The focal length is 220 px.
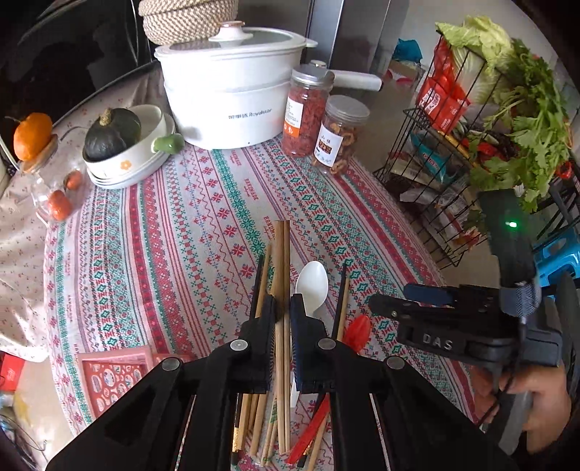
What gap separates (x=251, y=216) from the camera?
292 mm

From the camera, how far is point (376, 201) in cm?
32.5

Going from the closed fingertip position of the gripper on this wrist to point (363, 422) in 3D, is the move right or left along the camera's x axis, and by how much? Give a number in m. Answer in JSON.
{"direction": "right", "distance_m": 0.022}

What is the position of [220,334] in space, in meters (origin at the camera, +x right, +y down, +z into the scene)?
(-0.067, 0.097, 0.219)

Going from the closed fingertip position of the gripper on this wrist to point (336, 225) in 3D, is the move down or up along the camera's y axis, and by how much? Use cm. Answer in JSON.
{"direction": "up", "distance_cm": 6.1}

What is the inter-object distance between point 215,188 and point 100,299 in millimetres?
228

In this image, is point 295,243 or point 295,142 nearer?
point 295,243

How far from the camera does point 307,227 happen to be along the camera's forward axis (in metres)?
0.292

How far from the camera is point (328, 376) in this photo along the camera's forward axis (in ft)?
0.218

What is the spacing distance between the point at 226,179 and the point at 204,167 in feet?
0.160

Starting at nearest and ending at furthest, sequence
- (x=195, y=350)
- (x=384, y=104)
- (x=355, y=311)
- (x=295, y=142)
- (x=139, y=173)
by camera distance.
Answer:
(x=195, y=350)
(x=355, y=311)
(x=139, y=173)
(x=295, y=142)
(x=384, y=104)

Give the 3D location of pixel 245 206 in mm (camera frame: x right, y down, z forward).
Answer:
(-52, -52, 298)

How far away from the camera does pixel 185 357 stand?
0.201 metres

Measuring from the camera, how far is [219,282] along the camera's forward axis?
24.8cm

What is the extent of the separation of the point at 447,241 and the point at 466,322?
41.6cm

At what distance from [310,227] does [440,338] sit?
21.5 centimetres

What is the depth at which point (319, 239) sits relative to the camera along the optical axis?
28.6cm

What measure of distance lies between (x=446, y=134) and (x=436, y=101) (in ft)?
0.210

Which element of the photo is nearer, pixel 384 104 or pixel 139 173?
pixel 139 173

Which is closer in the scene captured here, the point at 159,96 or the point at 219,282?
the point at 219,282

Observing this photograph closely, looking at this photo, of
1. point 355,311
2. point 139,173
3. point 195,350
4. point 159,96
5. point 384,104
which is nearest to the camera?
point 195,350

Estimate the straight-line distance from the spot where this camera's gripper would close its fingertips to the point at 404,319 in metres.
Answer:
0.091

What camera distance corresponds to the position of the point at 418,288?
20.4cm

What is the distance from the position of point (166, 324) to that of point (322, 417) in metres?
0.200

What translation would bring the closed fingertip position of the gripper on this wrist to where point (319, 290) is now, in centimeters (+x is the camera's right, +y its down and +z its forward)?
(4.0, 1.6, 11.2)

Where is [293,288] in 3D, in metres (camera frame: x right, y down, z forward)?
(0.012, 0.051, 0.253)

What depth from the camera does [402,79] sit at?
1.670m
